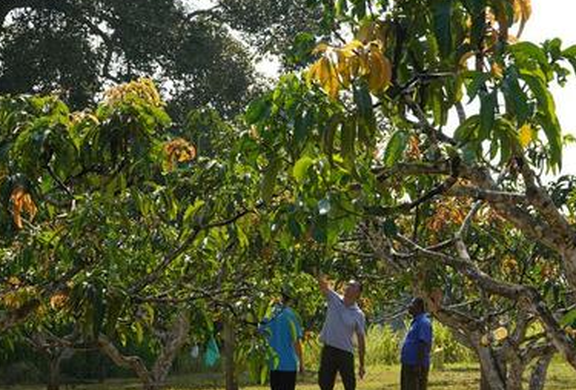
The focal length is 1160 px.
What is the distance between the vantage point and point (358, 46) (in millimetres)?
4447

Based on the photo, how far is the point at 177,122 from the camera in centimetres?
2705

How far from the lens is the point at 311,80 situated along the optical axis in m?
4.67

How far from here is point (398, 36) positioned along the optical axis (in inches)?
200

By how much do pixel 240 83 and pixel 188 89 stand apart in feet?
4.52

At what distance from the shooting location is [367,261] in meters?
16.0

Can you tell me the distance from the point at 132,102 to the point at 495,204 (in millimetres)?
2290

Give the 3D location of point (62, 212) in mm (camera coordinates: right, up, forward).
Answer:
(-1728, -135, 8897)

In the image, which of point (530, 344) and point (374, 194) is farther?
point (530, 344)

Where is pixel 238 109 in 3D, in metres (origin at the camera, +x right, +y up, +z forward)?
(-1.18, 2.05, 27.93)

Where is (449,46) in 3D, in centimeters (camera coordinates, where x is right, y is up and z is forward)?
(65, 60, 470)

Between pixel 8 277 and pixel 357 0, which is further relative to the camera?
pixel 8 277

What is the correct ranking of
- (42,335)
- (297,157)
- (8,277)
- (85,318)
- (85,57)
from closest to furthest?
(297,157), (85,318), (8,277), (42,335), (85,57)

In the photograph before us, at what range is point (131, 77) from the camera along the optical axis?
27.7m

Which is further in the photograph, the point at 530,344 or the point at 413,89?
the point at 530,344

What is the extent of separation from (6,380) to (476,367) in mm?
12379

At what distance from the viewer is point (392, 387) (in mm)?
24500

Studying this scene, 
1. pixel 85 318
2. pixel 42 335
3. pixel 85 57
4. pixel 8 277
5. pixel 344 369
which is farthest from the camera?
pixel 85 57

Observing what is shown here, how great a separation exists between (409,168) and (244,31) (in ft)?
84.2

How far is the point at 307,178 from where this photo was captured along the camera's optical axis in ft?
18.6

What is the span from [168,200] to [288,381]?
6.05m

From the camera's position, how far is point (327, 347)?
46.8ft

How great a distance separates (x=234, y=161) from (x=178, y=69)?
19.5 meters
